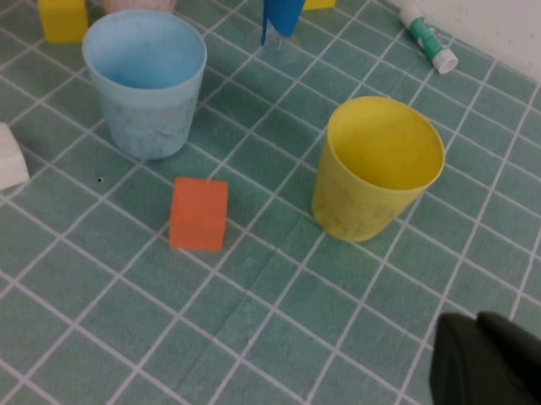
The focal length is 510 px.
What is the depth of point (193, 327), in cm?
33.0
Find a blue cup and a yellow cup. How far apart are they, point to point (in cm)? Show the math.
Blue cup: at (145, 80), depth ≈ 39.9 cm
Yellow cup: at (375, 169), depth ≈ 39.2 cm
Gap across the image ≈ 19.1 cm
Depth gap = 39.9 - 39.2 = 0.7 cm
Distance = √(gap across the image² + depth gap²) = √(19.1² + 0.7²) = 19.1 cm
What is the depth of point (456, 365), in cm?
9.3
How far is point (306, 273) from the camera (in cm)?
36.6
